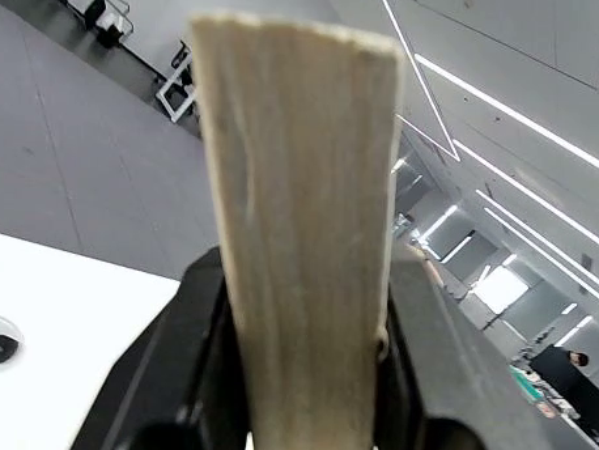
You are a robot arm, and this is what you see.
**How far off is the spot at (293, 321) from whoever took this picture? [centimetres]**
6.2 centimetres

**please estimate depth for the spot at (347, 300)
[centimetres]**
6.0 centimetres

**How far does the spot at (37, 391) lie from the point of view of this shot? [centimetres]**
32.1 centimetres

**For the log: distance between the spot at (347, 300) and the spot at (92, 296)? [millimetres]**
448 millimetres

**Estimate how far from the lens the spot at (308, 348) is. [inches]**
2.5 inches

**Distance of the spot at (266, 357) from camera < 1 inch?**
no

